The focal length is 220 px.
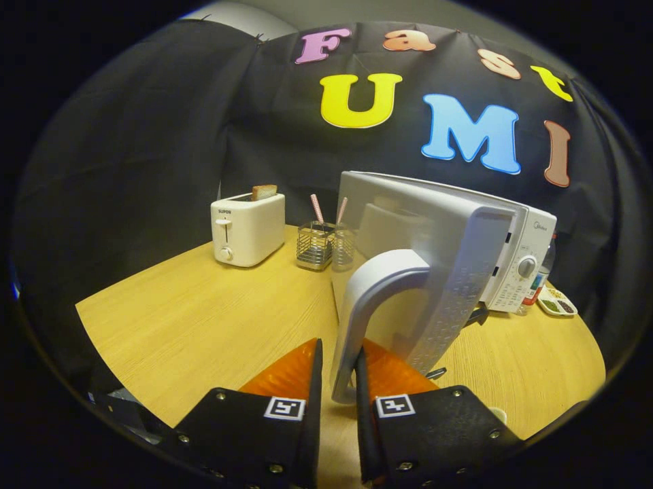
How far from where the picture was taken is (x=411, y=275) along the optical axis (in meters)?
0.10

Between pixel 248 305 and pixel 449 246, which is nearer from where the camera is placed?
pixel 449 246

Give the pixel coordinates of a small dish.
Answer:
(557, 305)

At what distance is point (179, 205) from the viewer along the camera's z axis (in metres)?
0.76

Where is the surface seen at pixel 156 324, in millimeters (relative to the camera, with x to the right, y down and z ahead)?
(-297, 153, 275)

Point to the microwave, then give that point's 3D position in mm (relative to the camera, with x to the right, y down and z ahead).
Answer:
(524,261), at (338, 29, 267)

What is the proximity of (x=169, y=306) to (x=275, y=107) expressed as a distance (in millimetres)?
904

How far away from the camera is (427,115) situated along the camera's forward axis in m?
0.57

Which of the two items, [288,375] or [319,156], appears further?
[319,156]

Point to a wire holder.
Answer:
(320, 246)

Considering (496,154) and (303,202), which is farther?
(303,202)

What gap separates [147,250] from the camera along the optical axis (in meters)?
0.66

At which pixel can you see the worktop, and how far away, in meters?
(201, 326), 0.295 meters

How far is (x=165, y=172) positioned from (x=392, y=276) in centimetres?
91.2

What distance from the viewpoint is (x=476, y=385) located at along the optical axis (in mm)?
177

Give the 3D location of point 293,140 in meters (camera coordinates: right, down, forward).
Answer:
(-0.133, -0.466, 0.779)

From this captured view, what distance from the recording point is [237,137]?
0.84 m

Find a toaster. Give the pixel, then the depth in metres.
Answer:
[247, 230], 0.460 metres

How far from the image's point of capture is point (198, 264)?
0.52 m

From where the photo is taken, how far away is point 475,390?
0.554 ft

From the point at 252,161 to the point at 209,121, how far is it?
1.012 feet

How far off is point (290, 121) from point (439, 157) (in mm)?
579
